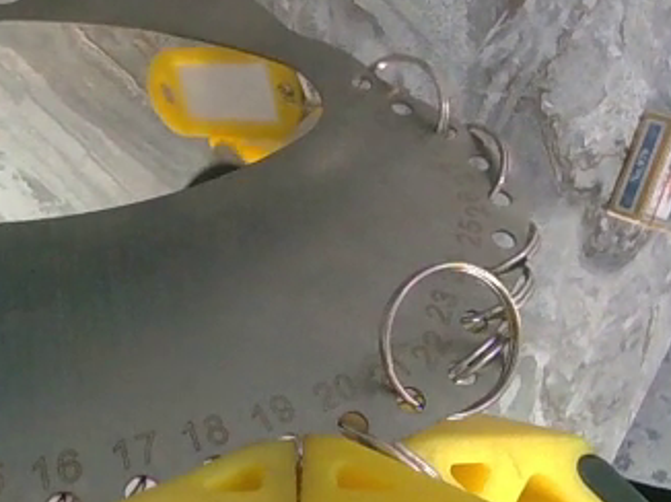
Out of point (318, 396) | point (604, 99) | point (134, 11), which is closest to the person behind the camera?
point (318, 396)

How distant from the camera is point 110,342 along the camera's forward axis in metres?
0.11

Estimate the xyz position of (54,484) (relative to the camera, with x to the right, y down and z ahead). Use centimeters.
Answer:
(-3.5, 2.9, 9.9)

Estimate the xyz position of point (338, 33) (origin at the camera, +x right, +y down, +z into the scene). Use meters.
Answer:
(0.001, -0.070, 0.257)

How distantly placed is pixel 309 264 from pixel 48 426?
47mm

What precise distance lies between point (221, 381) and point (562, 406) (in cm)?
43.8

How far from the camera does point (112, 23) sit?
0.19 m

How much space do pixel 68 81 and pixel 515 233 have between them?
0.12 m

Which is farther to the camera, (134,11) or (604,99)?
(604,99)

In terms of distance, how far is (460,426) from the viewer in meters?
0.12

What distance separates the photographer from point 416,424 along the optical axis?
0.12 m

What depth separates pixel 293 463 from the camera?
0.08 m

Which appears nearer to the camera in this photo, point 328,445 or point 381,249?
point 328,445

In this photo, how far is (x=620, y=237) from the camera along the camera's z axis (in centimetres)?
48.5

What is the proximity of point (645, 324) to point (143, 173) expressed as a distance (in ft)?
1.45

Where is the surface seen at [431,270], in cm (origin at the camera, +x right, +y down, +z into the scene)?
(1.4, 0.3, 12.5)

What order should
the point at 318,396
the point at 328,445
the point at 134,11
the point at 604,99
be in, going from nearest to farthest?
the point at 328,445 → the point at 318,396 → the point at 134,11 → the point at 604,99

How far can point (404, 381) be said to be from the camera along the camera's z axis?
118 millimetres

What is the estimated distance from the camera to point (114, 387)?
0.11m

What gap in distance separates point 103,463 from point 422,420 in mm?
43

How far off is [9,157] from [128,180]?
0.119 feet

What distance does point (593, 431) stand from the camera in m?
0.57

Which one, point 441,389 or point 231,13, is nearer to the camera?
point 441,389
